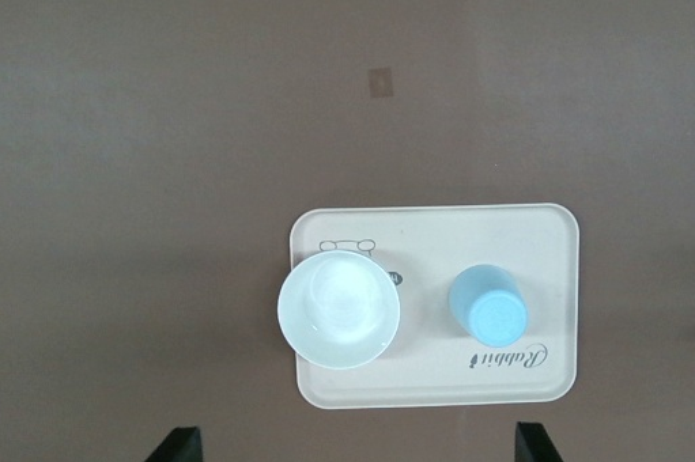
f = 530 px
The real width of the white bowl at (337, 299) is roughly 0.12 m.
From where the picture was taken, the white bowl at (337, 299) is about 0.55 m away.
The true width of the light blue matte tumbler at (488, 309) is 0.06 m.
